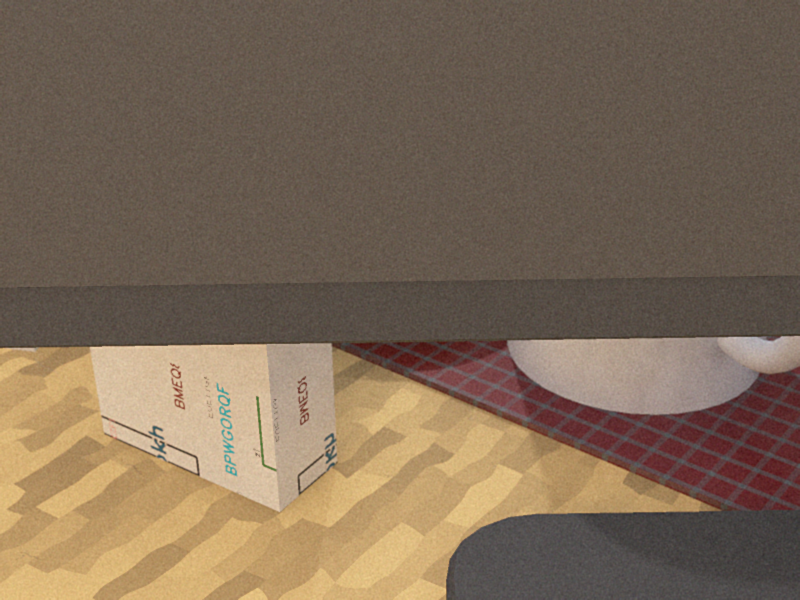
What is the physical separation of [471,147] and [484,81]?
1.0 centimetres

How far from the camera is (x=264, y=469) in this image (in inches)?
12.73

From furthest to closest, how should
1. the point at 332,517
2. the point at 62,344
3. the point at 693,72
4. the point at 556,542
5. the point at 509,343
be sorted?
the point at 509,343, the point at 332,517, the point at 556,542, the point at 62,344, the point at 693,72

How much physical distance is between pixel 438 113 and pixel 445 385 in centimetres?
22.5

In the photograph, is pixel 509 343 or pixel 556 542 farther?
pixel 509 343

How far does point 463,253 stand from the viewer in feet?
0.577

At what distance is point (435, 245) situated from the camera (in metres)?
0.175

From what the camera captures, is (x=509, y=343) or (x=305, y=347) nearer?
(x=305, y=347)

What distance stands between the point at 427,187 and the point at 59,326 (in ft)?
0.209

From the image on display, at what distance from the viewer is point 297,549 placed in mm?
314

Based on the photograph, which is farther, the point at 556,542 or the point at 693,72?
the point at 556,542

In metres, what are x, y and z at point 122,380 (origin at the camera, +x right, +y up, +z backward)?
(-0.085, -0.025, -0.345)

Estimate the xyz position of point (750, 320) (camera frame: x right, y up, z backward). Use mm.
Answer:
(57, -3, -182)

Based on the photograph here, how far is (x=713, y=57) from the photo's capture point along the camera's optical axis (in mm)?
161

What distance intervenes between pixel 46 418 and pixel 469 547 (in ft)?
0.513

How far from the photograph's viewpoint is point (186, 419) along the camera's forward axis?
1.099ft

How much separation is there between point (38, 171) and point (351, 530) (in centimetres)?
17.9

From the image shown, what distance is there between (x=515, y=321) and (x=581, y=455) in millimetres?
179

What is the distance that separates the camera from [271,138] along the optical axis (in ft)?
0.547

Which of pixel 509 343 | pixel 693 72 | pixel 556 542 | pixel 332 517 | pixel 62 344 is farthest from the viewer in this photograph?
pixel 509 343

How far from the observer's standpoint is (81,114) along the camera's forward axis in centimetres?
16.5

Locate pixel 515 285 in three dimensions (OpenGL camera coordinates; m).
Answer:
(0.018, 0.002, -0.179)

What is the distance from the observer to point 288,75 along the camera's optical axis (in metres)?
0.162
